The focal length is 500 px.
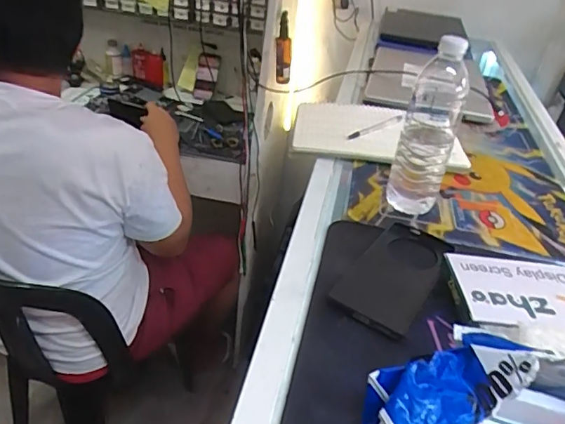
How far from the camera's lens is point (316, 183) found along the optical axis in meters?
0.64

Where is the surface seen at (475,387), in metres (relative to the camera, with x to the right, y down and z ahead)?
(0.132, 0.120, 0.344)

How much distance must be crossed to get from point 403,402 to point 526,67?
1.38m

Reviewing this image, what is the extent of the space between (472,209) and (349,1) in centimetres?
97.3

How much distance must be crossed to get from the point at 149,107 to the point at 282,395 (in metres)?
1.01

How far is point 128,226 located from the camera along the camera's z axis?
0.96m

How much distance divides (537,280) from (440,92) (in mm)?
238

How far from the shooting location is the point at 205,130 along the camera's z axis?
1346 millimetres

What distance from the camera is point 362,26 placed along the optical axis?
1.42 m

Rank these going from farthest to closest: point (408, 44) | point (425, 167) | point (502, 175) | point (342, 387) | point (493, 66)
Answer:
point (493, 66) > point (408, 44) > point (502, 175) > point (425, 167) > point (342, 387)

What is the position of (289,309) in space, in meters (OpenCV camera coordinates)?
(0.006, 0.089, 0.456)

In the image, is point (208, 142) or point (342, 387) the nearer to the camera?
point (342, 387)

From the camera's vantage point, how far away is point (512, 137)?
0.88 metres

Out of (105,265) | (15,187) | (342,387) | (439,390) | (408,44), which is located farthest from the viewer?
(408,44)

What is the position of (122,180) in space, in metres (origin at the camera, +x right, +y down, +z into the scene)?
(-0.278, -0.056, 0.876)

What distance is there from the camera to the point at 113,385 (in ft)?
4.55

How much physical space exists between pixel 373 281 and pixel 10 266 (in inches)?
27.05

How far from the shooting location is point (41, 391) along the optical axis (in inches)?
52.98

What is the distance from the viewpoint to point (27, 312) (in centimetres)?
92.7

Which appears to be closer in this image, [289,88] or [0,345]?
[0,345]

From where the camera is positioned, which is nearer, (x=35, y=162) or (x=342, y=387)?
(x=342, y=387)

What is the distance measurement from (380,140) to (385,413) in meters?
0.54

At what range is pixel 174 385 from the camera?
4.642 feet
